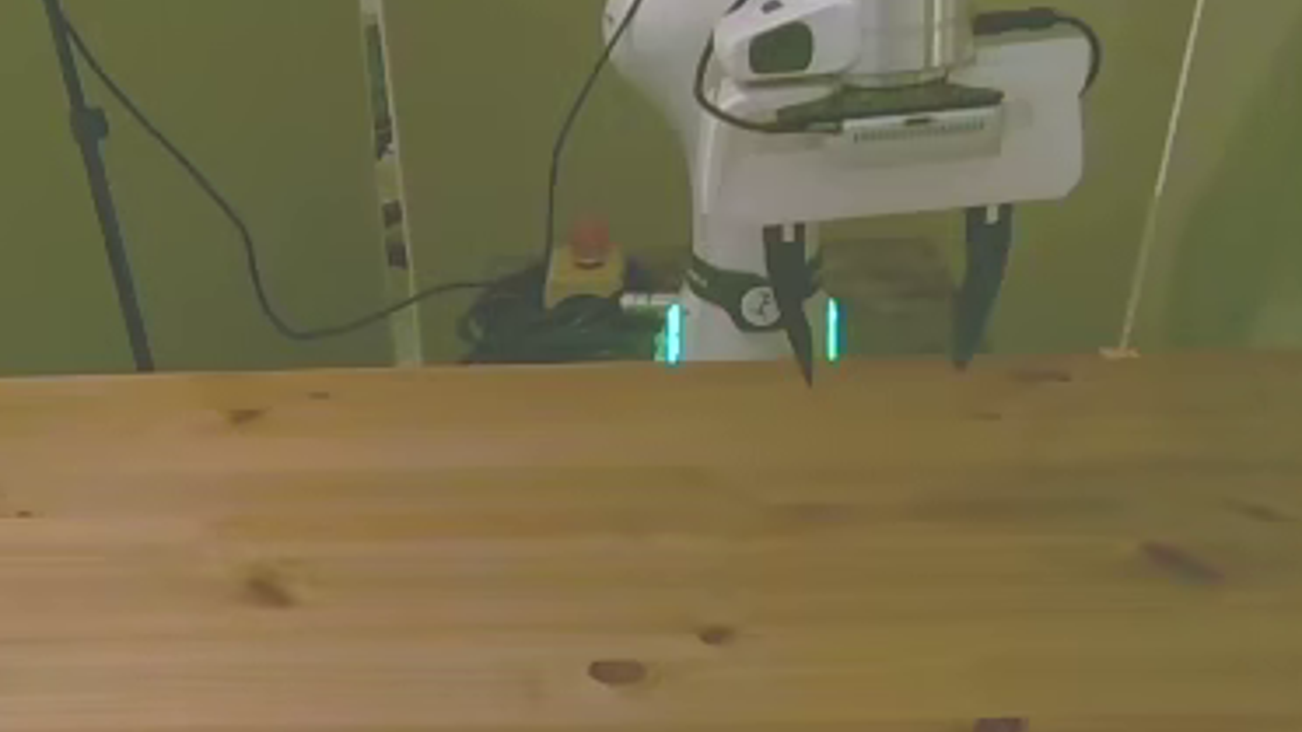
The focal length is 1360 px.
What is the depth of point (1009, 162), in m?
0.70
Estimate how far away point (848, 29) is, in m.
0.65
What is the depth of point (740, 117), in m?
0.68
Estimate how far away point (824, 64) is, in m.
0.66
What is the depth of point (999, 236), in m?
0.72
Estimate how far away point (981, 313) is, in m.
0.74
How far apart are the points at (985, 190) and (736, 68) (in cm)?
14.9
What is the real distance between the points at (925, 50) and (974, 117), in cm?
5.8
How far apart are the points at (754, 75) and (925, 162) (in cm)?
10.5
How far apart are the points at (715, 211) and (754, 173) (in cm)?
2.8
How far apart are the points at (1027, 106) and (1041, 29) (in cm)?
3.8
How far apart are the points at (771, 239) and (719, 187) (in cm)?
4.4
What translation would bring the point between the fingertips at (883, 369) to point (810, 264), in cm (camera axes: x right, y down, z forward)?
-4.9, -5.4, -4.0
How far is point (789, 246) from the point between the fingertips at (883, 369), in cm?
9.8
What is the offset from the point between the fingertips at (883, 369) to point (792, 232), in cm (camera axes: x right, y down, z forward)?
-6.0, -6.9, -4.8
